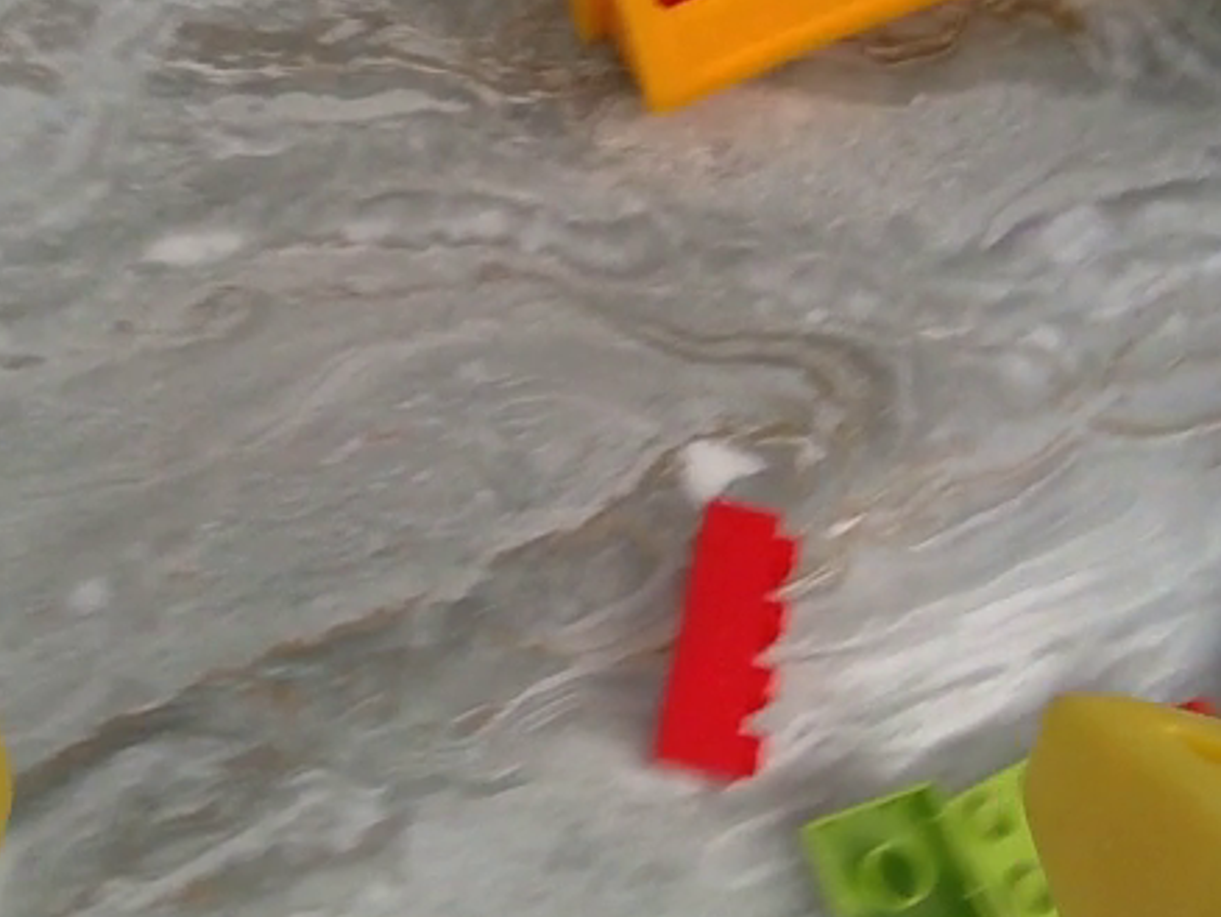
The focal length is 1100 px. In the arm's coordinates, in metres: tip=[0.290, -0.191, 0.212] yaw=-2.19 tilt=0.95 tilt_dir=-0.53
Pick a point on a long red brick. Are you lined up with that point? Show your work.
Long red brick: pixel (723, 639)
Going straight down, the gripper lands at: (615, 873)
Gap right in the picture ~ 0.029 m
Gap up in the picture ~ 0.048 m
Picture right, in the arm's axes = (cos(yaw), sin(yaw)) = (cos(-2.19), sin(-2.19)) = (-0.580, -0.814)
Picture up, in the arm's axes = (-sin(yaw), cos(yaw)) = (0.814, -0.580)
Move = gap right * picture right + gap up * picture up = 0.029 * (-0.580, -0.814) + 0.048 * (0.814, -0.580) = (0.022, -0.051) m
Goal = tip + move = (0.290, -0.191) + (0.022, -0.051) = (0.312, -0.242) m
Distance to move = sqrt(0.022**2 + (-0.051)**2) = 0.056 m
Lined up (within 0.02 m)? 0.056 >= 0.02, so no
